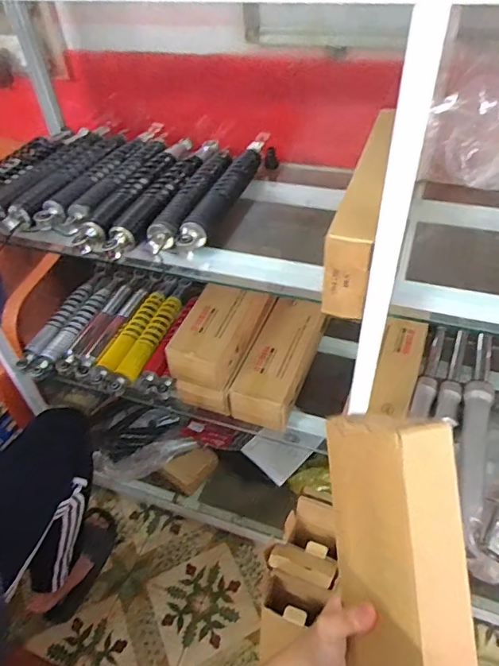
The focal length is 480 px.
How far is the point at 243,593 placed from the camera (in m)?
1.13

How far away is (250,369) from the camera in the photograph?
0.90 m

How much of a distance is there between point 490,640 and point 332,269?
98.3 cm

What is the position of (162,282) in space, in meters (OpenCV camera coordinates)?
(-0.214, -0.124, 1.168)

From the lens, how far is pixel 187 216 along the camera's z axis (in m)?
0.71

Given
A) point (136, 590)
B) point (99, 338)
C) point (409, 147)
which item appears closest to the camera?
point (409, 147)

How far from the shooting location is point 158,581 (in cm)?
116.8

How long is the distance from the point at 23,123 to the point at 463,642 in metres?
1.29

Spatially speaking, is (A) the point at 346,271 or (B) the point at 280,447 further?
(B) the point at 280,447

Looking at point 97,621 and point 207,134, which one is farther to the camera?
point 97,621

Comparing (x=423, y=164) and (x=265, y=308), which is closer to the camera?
(x=423, y=164)

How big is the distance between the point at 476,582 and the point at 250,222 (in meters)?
0.93

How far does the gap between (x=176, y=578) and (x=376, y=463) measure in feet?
3.19

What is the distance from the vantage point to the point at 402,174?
446mm

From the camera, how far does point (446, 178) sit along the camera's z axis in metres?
0.79

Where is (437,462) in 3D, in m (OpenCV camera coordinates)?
(0.145, 0.101, 0.368)

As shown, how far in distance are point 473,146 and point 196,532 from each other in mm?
1075

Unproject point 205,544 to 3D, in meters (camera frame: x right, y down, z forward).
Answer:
(-0.114, 0.546, 1.227)

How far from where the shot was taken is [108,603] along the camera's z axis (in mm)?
1144

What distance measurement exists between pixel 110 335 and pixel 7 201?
35.9cm

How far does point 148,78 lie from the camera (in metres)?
0.93

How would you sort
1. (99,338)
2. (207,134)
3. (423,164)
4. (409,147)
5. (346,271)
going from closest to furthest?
1. (409,147)
2. (346,271)
3. (423,164)
4. (207,134)
5. (99,338)

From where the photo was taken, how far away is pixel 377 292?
21.68 inches
